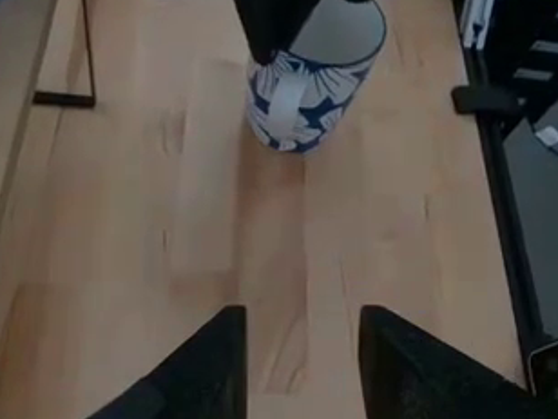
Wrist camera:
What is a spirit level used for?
A spirit level is used to check whether a surface is perfectly horizontal or vertical.
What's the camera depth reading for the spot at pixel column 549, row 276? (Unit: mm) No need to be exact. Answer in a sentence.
The distance from the camera to the spot at pixel column 549, row 276 comes out to 1460 mm.
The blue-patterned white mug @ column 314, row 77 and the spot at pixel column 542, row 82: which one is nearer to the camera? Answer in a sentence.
From the camera's viewpoint, the closer of the blue-patterned white mug @ column 314, row 77 and the spot at pixel column 542, row 82 is the blue-patterned white mug @ column 314, row 77.
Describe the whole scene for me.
A white mug with a dark blue floral pattern is near the top of a light wooden surface, with a dark object partly in front of it. Two black gripper jaws reach in from the bottom edge. Dark items line the right side, and a thin black bracket-like piece is at the upper left.
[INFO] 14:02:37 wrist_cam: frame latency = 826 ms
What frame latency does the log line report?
826 ms
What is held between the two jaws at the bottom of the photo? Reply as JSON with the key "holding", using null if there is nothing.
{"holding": null}
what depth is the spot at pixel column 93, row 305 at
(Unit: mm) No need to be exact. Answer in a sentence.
Along the camera's viewing axis, the spot at pixel column 93, row 305 is 366 mm out.
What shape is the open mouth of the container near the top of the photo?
Round
